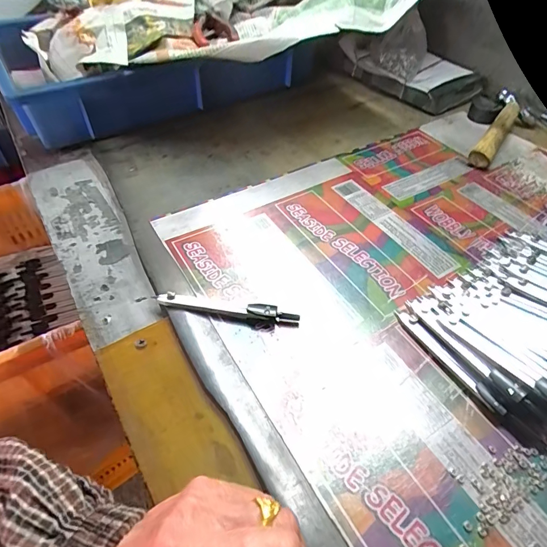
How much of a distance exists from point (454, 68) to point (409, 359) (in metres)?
0.487

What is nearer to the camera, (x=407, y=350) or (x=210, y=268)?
(x=407, y=350)

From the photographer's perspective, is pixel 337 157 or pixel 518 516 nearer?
pixel 518 516

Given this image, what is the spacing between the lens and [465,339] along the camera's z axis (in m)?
0.273

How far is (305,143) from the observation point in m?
0.473

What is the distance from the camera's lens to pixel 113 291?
12.78 inches

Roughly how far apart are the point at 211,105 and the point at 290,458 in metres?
0.463

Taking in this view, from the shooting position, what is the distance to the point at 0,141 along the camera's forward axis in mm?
708

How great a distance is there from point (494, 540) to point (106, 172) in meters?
0.465

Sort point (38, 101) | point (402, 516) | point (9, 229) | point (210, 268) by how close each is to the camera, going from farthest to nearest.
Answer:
1. point (9, 229)
2. point (38, 101)
3. point (210, 268)
4. point (402, 516)

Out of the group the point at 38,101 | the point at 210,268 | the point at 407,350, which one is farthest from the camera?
the point at 38,101

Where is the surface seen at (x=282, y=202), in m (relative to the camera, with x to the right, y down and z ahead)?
(0.010, -0.075, 0.405)

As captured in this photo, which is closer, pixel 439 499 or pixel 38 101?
pixel 439 499

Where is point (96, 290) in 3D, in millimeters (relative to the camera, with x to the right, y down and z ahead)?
(-150, 15, 325)

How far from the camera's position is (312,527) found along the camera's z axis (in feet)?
0.674

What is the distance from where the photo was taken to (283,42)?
1.263 feet

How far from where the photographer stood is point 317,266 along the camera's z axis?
0.345m

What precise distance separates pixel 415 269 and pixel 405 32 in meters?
0.399

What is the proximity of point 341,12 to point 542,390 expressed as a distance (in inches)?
16.06

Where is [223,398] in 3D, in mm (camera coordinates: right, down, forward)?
(-33, 82, 253)

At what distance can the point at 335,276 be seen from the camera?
0.336 metres

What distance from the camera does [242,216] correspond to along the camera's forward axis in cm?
38.8

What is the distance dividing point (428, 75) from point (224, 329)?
48.0 cm
